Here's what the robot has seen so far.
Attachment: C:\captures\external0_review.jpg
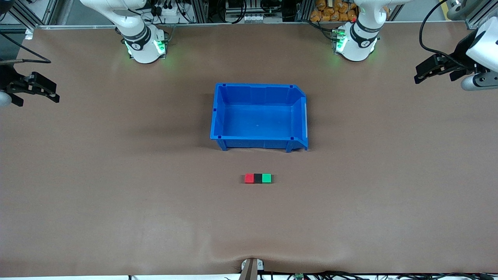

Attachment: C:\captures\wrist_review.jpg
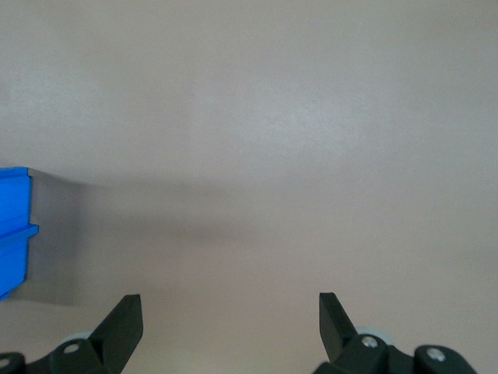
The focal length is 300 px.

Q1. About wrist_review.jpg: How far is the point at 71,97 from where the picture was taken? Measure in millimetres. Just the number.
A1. 576

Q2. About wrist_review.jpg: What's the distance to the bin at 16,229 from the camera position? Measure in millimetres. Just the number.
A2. 564

